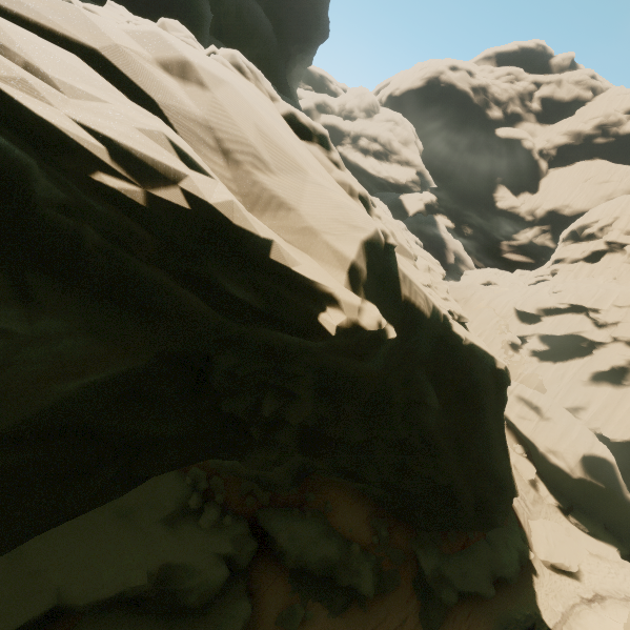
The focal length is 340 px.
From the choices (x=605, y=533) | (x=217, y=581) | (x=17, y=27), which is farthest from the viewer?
(x=605, y=533)

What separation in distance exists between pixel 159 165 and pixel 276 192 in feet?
8.52

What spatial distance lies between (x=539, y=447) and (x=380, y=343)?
28394 millimetres

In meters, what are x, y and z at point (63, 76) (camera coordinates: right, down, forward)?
(-2.83, -2.69, 3.85)

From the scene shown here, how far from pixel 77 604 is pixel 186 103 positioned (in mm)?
13894

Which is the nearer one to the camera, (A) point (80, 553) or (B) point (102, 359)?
(B) point (102, 359)

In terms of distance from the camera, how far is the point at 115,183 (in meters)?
3.53

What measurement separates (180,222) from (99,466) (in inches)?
143

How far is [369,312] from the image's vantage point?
21.7 ft

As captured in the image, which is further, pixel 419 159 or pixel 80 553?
pixel 419 159

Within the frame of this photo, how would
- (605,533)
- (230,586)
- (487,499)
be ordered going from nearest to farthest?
(230,586), (487,499), (605,533)

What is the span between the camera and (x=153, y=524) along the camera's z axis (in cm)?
1278

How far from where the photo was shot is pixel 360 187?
947 cm

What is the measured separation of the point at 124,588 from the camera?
10745 mm

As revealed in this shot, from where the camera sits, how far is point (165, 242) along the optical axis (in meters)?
4.30

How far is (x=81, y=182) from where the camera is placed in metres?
3.40

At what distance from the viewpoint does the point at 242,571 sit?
14.1 metres

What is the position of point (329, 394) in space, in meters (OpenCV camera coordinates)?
(0.48, 2.57, 10.81)

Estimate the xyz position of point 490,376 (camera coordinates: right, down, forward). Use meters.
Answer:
(8.54, 2.96, 16.23)

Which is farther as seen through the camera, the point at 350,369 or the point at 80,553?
the point at 80,553

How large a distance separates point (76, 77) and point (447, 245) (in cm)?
7653

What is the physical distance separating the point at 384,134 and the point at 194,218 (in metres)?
80.6

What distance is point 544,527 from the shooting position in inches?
925
